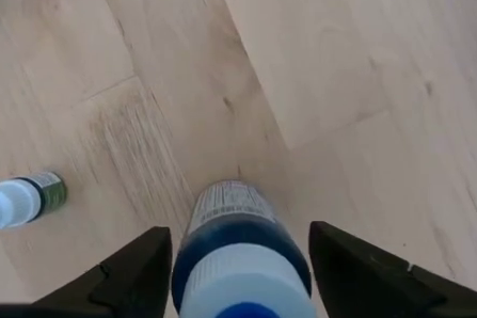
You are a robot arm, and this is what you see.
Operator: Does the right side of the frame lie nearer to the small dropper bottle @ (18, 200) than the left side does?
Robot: no
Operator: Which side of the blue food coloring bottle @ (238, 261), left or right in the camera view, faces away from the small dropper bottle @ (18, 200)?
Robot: right
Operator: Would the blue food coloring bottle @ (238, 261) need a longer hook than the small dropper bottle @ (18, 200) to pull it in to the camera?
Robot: no
